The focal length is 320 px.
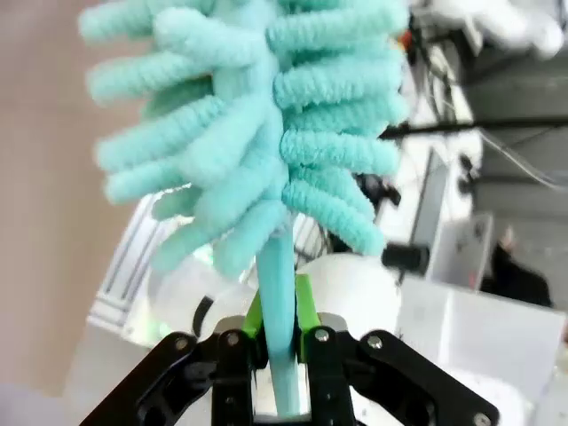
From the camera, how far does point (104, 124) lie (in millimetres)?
332

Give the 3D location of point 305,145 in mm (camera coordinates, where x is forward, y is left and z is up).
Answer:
(89, -6, 21)

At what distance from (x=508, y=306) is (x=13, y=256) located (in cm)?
75.0

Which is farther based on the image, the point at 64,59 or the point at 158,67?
the point at 64,59

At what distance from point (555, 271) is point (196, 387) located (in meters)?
2.571

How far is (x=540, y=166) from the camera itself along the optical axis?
2.059m

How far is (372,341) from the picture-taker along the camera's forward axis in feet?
0.339

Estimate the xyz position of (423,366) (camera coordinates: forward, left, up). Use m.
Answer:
(0.090, -0.045, -0.048)

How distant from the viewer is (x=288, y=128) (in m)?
0.092

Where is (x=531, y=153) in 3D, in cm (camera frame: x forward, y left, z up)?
(217.0, -212.6, 55.4)

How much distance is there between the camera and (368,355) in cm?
9.7

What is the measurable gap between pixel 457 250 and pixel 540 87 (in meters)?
2.832

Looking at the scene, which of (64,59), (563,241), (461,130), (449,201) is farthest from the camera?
(563,241)

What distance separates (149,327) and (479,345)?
606mm

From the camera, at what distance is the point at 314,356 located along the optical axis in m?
0.097

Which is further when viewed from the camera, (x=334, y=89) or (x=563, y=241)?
(x=563, y=241)

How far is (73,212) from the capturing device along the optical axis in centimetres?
31.6

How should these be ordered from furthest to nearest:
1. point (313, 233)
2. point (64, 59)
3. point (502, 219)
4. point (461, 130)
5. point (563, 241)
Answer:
point (502, 219)
point (563, 241)
point (313, 233)
point (461, 130)
point (64, 59)

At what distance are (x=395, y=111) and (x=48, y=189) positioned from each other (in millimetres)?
365

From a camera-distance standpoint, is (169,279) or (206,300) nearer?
(206,300)

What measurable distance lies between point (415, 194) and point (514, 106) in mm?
2683

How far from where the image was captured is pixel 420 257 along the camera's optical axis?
0.734m

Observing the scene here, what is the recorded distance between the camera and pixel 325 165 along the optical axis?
0.314ft
